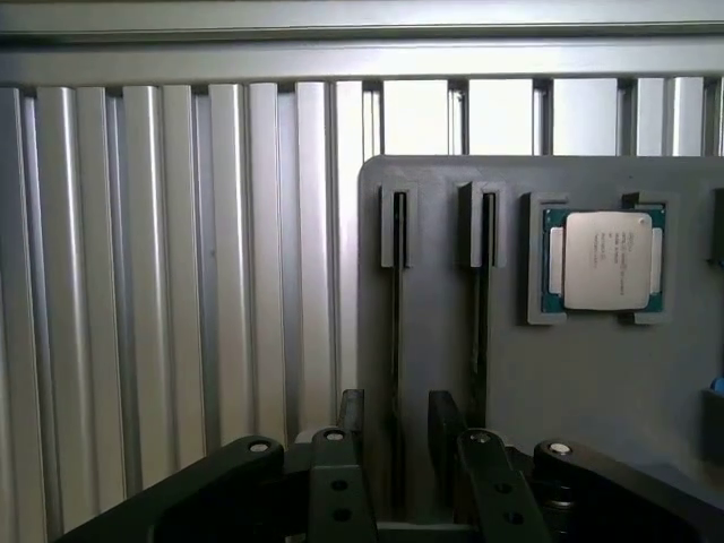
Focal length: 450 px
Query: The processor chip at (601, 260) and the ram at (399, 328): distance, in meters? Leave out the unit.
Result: 0.091
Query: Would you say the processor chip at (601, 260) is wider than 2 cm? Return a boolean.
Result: True
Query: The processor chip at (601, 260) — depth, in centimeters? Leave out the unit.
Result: 18.9
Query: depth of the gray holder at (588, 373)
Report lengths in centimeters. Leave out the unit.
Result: 20.5
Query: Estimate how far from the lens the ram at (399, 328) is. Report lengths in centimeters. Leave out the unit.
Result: 20.2
